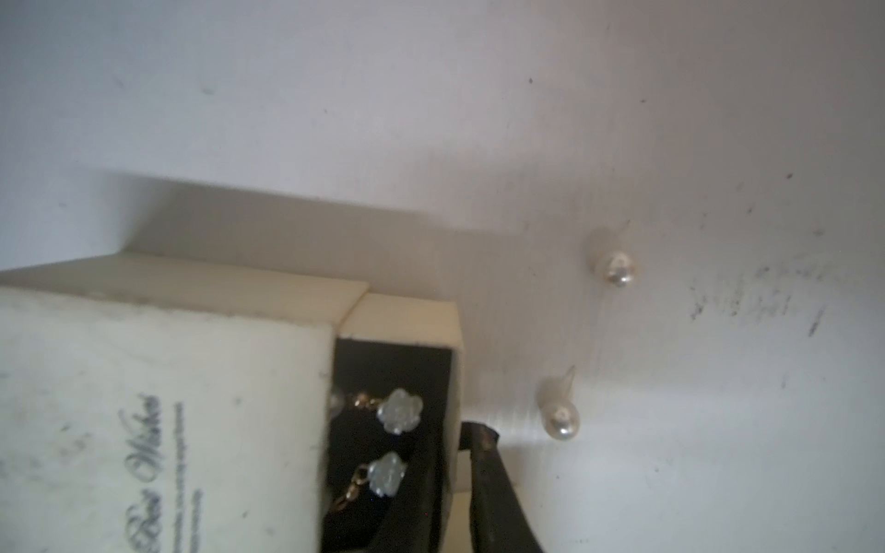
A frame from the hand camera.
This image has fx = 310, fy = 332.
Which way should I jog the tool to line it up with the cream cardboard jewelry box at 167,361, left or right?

left

